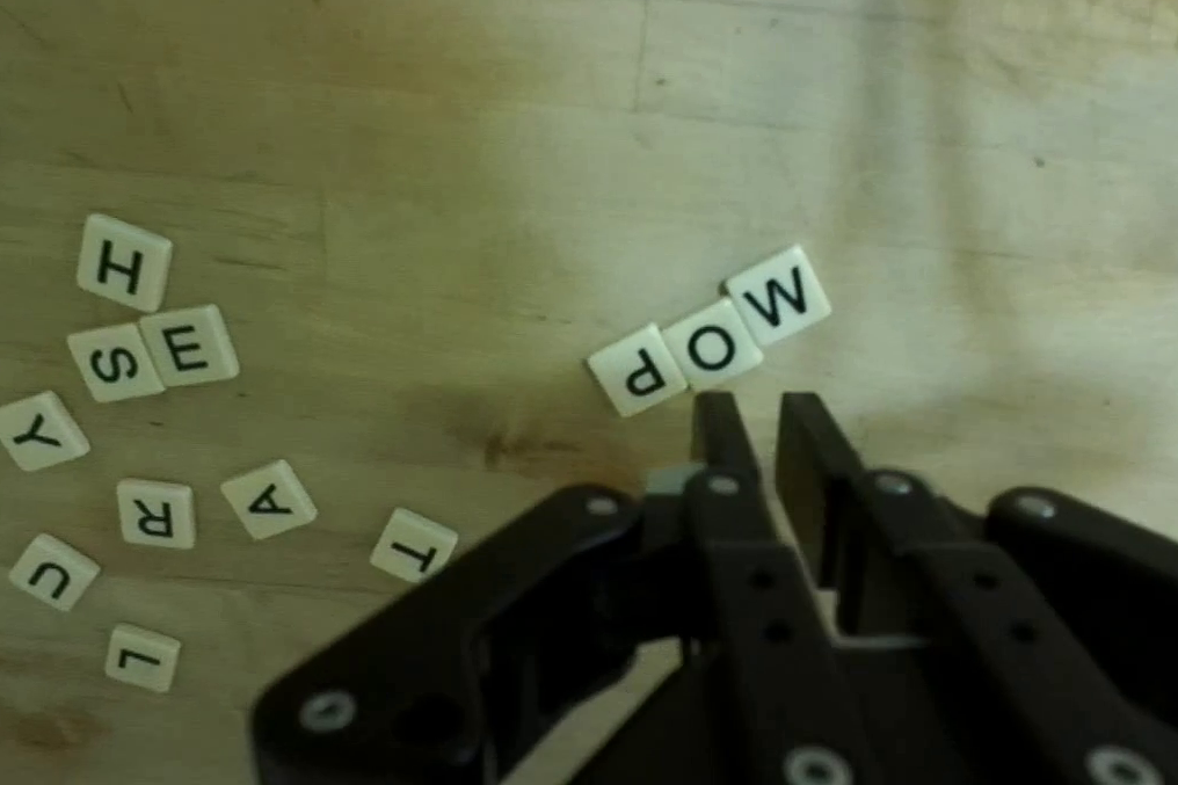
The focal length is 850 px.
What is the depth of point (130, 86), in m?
0.18
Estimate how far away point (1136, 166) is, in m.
0.18
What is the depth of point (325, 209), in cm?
19.5
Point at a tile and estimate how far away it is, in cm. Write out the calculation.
Pixel: (267, 499)
Edges: (256, 468), (281, 532)
Size in pixels = sqrt((281 - 256)^2 + (532 - 468)^2) = 69 px
Actual size ≈ 1.9 cm
Depth = focal length * actual size / size in pixels = 850 * 1.9 / 69 = 23.4 cm
